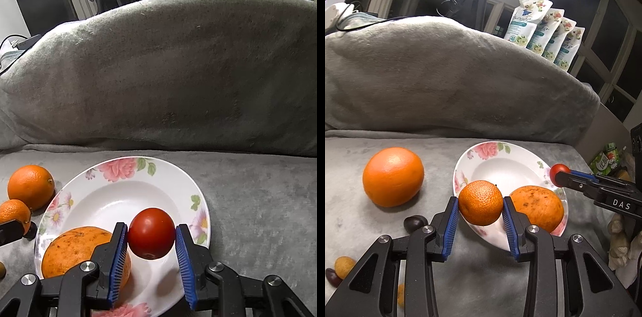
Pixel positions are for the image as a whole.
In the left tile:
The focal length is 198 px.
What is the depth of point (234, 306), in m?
0.054
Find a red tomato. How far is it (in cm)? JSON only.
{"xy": [151, 233], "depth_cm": 11.1}
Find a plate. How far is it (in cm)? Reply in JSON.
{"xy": [116, 195], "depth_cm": 22.5}
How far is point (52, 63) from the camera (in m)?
0.208
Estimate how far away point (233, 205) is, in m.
0.187
